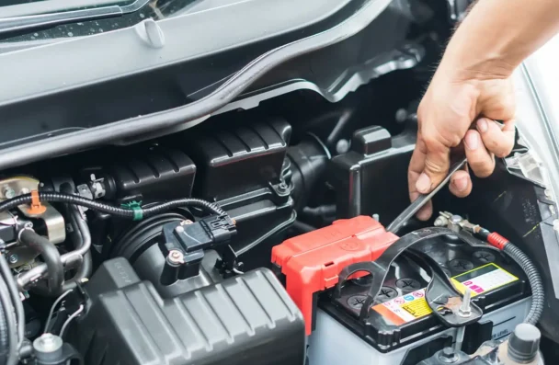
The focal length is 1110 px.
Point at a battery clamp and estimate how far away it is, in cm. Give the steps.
Pixel: (435, 288)
Edges: (345, 268), (481, 310)
Span in the image = sqrt((481 - 345)^2 + (310 - 268)^2) = 142 px
True span ≈ 13.6 cm
Distance from the camera = focal length * true span / span in the image = 1110 * 13.6 / 142 = 106.3 cm
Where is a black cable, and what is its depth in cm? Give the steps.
Pixel: (532, 282)
Edges: (509, 242), (539, 320)
Span in the image = sqrt((539 - 509)^2 + (320 - 242)^2) = 84 px
True span ≈ 8.3 cm
Distance from the camera = focal length * true span / span in the image = 1110 * 8.3 / 84 = 109.7 cm
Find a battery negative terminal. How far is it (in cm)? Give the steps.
Pixel: (456, 222)
Edges: (437, 217), (480, 229)
Span in the image = sqrt((480 - 437)^2 + (229 - 217)^2) = 45 px
True span ≈ 4.9 cm
Distance from the camera = focal length * true span / span in the image = 1110 * 4.9 / 45 = 120.9 cm
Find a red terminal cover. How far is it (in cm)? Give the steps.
Pixel: (327, 257)
Edges: (286, 284), (380, 223)
Span in the image = sqrt((380 - 286)^2 + (284 - 223)^2) = 112 px
True span ≈ 10.9 cm
Distance from the camera = focal length * true span / span in the image = 1110 * 10.9 / 112 = 108.0 cm
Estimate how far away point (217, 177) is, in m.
1.098
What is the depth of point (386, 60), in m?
1.208
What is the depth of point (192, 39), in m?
1.055
